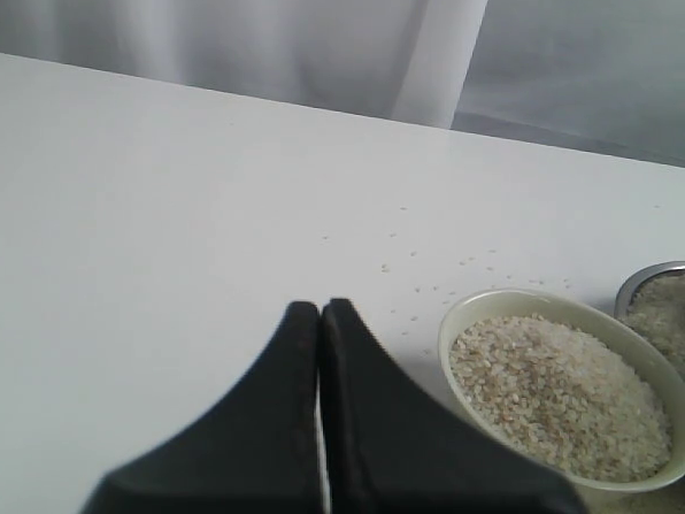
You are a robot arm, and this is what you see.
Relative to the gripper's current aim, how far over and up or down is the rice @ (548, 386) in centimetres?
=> Right: 12.1 cm / down: 11.9 cm.
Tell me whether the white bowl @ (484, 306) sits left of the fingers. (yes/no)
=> No.
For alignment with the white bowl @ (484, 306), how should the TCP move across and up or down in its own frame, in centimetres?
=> Right: 9.9 cm / down: 9.9 cm.
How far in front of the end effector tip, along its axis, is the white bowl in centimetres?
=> Roughly 19.5 cm.
